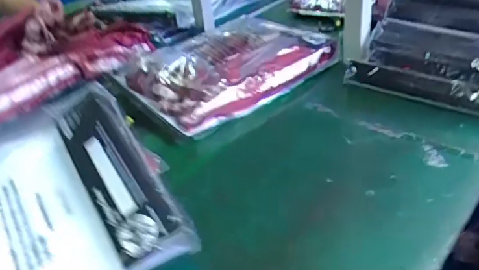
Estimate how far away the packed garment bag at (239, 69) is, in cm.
91.7
